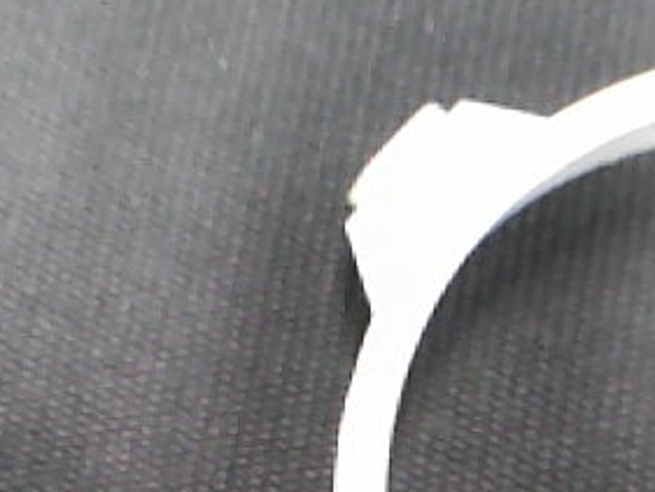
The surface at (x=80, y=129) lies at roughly 0.179 m from the camera.
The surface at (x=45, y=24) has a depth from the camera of 0.182 m.
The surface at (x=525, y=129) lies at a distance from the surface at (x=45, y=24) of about 0.077 m.
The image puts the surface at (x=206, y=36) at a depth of 0.182 m.
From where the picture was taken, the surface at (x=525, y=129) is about 0.165 m away.
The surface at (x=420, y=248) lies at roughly 0.158 m from the camera.
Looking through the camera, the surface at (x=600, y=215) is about 0.176 m away.
